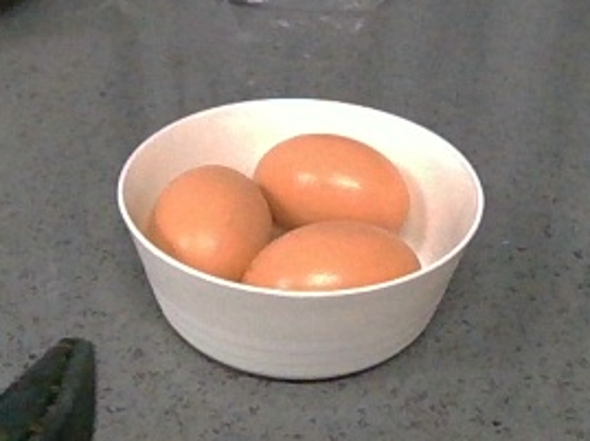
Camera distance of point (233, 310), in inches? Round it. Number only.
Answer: 10
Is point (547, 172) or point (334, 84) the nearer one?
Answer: point (547, 172)
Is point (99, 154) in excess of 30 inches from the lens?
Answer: nope
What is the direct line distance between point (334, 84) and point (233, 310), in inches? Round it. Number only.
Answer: 9
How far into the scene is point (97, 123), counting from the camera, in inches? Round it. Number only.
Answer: 16
